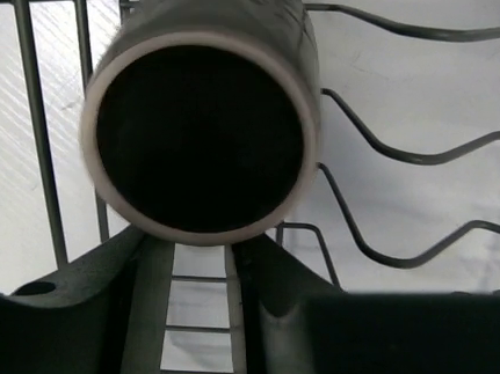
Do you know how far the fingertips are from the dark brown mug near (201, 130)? 2.3 inches.
